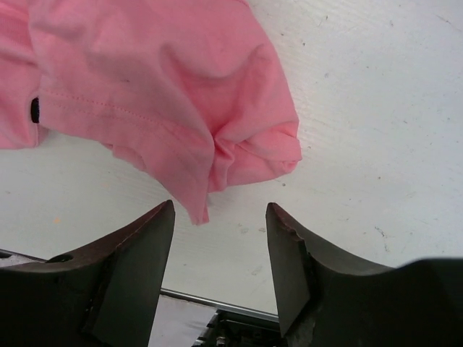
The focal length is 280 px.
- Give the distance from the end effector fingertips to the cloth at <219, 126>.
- 5.8 cm
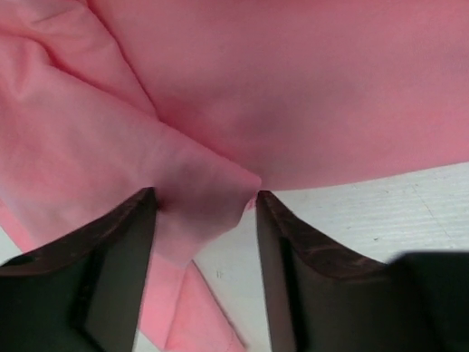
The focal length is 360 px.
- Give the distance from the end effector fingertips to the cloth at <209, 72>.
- 5.2 cm
